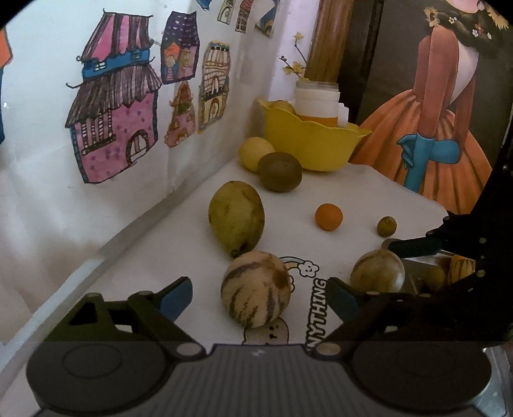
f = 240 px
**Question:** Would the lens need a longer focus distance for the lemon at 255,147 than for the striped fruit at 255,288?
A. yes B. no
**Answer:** A.

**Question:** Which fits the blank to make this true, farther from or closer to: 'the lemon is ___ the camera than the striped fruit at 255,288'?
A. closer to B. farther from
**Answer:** B.

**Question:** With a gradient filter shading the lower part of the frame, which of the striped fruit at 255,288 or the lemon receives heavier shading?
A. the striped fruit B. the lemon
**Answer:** A.

